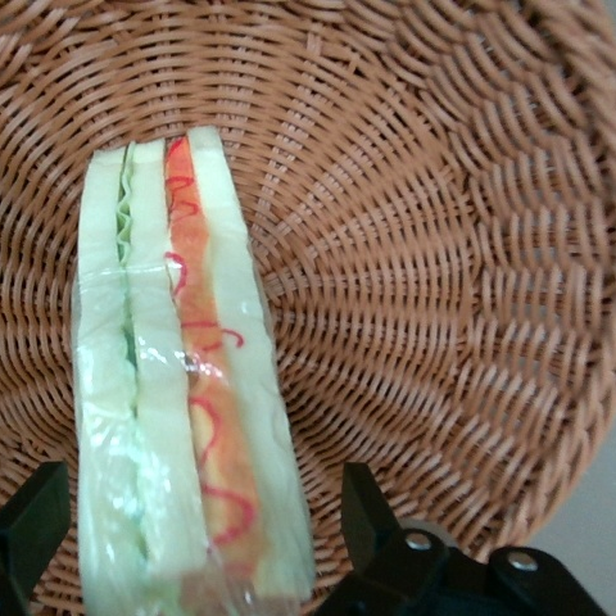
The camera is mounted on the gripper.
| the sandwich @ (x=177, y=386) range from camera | 12.0 cm |
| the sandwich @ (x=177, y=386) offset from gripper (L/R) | Left: 0.5 cm |
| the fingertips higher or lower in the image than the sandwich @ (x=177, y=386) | Lower |
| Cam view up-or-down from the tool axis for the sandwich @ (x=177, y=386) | Up |
